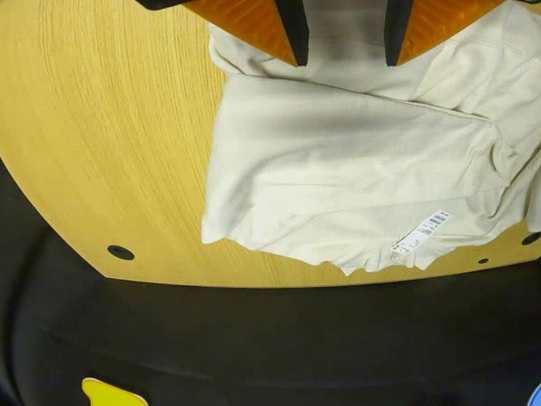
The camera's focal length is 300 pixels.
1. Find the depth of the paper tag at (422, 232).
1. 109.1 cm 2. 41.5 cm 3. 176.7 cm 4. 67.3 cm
2
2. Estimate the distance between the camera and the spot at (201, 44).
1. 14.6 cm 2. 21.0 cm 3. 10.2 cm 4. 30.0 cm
2
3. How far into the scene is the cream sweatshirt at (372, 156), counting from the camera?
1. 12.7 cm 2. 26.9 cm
2
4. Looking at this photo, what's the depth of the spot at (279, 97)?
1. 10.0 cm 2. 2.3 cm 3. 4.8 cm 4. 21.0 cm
4
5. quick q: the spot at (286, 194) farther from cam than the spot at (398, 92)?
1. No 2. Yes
2
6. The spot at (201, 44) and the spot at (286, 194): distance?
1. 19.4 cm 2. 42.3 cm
1
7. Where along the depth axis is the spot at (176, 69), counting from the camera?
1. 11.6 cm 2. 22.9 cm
2
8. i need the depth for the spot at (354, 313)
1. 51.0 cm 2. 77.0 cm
1
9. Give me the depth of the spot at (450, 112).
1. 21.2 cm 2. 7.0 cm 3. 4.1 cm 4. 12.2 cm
1
